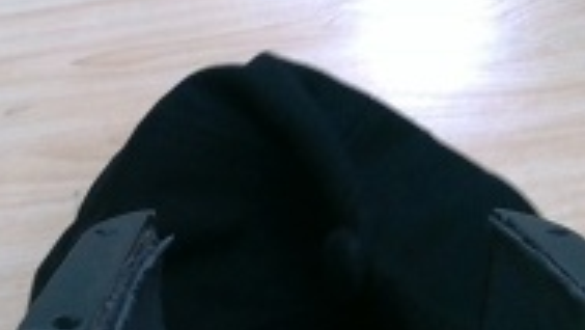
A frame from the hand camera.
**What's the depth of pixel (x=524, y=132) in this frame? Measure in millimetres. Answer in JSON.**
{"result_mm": 308}

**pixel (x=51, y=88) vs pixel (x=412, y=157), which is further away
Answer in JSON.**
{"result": "pixel (x=51, y=88)"}

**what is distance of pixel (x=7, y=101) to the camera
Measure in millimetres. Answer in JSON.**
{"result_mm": 292}

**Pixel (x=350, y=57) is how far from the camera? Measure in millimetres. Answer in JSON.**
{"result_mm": 333}

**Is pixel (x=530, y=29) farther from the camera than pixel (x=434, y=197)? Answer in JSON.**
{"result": true}

